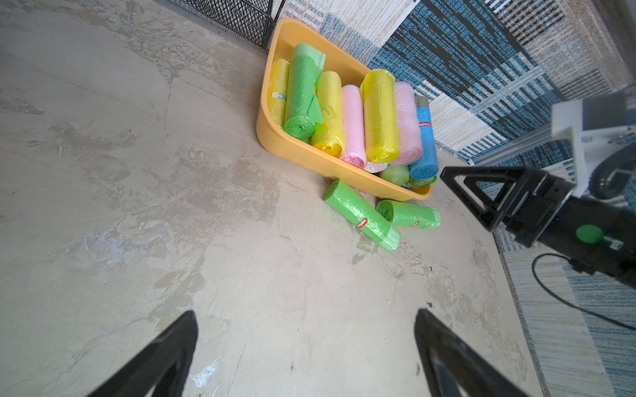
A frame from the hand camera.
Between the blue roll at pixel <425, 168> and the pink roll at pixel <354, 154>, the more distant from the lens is the blue roll.
